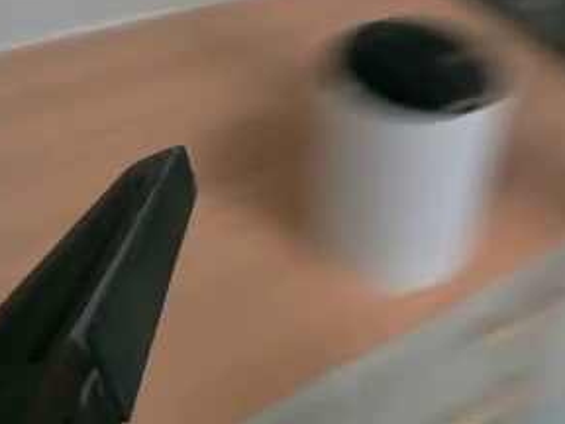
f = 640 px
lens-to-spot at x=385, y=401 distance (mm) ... 642
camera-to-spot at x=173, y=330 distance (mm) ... 536
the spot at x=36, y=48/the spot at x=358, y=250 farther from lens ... spot at x=36, y=48
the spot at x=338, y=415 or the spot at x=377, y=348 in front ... spot at x=377, y=348
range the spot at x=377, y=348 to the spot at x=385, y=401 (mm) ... 137
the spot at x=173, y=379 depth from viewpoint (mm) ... 507
